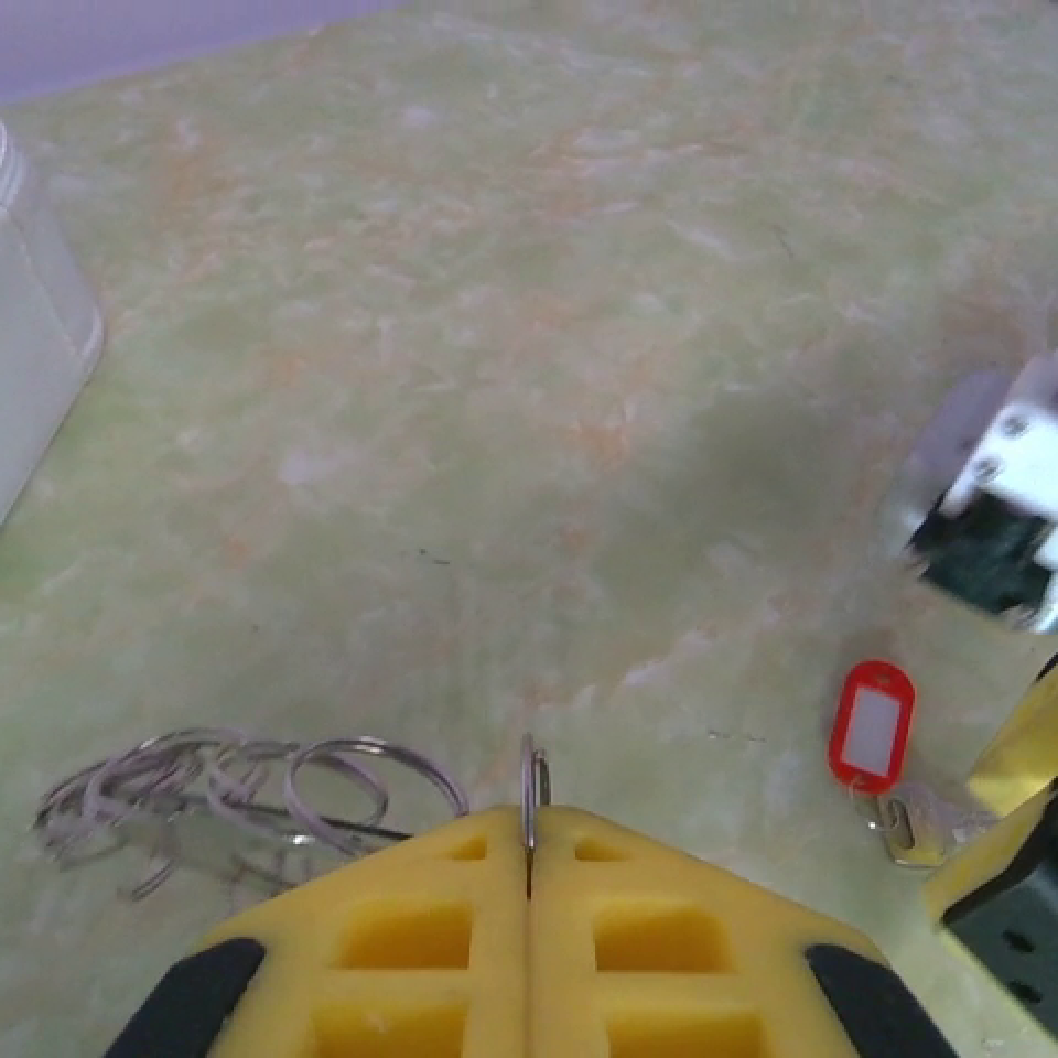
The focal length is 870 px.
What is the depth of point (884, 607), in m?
0.310
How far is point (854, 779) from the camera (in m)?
0.270
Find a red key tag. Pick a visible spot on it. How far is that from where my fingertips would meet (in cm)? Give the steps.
Where the fingertips would meet: at (530, 799), depth ~ 9.5 cm
Red key tag: at (880, 695), depth ~ 28.7 cm
Ahead = object depth - fingertip depth = 28.7 - 9.5 = 19.2 cm
Right of the fingertips ~ 11.9 cm
Down from the fingertips ~ 2.6 cm
Total distance = sqrt(ahead**2 + right**2 + down**2) = sqrt(19.2**2 + 11.9**2 + 2.6**2) = 22.7 cm
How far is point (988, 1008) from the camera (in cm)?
23.8
